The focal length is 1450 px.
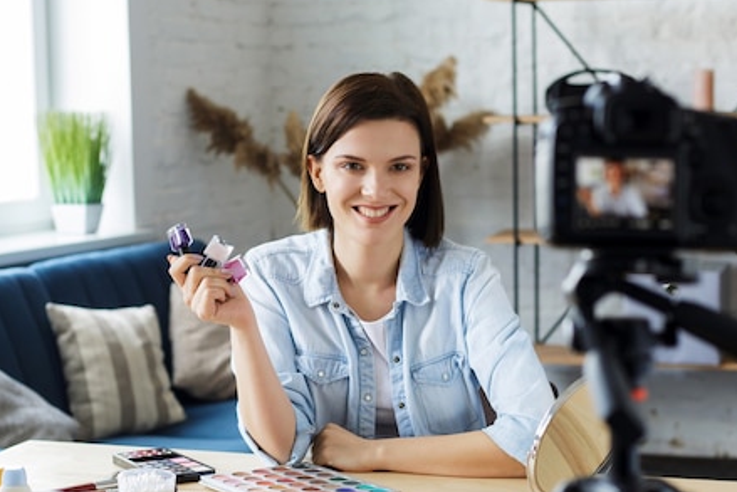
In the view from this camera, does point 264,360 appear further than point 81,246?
No

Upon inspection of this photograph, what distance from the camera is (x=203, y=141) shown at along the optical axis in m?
5.09

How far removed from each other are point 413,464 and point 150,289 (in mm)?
2286

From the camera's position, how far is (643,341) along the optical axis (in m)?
1.13

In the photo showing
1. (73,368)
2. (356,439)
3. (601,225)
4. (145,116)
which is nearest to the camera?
(601,225)

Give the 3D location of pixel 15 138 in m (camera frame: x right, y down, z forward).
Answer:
(-1.11, -0.34, 4.52)

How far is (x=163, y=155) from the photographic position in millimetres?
4817

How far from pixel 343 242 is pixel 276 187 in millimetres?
3175

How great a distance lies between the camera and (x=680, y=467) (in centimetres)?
505

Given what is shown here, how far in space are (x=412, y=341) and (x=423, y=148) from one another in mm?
340

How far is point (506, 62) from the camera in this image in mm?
5295

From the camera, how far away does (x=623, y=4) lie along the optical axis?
515 cm

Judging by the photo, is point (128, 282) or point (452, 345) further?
point (128, 282)

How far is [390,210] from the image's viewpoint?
242 centimetres

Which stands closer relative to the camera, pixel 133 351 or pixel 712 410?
pixel 133 351

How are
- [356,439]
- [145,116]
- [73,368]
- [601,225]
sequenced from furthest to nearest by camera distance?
[145,116] > [73,368] > [356,439] > [601,225]

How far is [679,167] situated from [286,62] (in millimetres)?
4499

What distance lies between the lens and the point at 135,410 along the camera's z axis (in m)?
3.77

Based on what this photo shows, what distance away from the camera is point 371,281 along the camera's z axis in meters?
2.45

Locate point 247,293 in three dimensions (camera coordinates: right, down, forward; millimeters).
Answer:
(-206, 80, 2461)

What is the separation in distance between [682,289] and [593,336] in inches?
139

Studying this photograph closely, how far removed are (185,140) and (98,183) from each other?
1.89 feet

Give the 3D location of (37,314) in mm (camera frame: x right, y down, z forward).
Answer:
(-861, 179, 3750)
